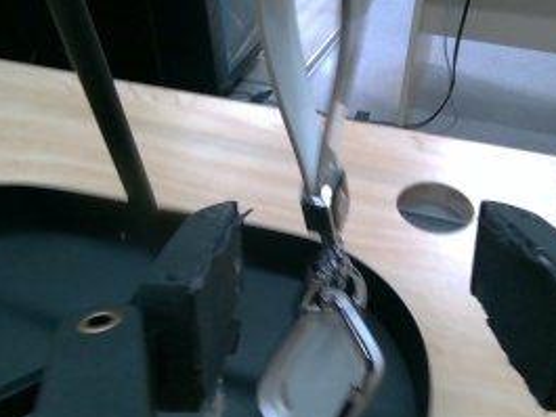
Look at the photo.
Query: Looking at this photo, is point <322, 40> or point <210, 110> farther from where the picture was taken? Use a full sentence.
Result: Comparing how far point <322, 40> and point <210, 110> are from the camera, the farther is point <322, 40>.
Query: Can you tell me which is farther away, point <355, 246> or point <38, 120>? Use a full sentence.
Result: Between point <355, 246> and point <38, 120>, the object deeper in the scene is point <38, 120>.
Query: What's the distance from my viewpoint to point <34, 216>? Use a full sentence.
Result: The camera's distance to point <34, 216> comes out to 28.1 cm.
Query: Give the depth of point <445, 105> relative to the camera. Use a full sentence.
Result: In this image, the depth of point <445, 105> is roughly 166.0 cm.
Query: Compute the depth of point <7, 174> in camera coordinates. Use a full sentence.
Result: The camera sees point <7, 174> at a depth of 33.8 cm.
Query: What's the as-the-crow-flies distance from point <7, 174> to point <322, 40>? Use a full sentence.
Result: From point <7, 174> to point <322, 40> it is 195.5 cm.
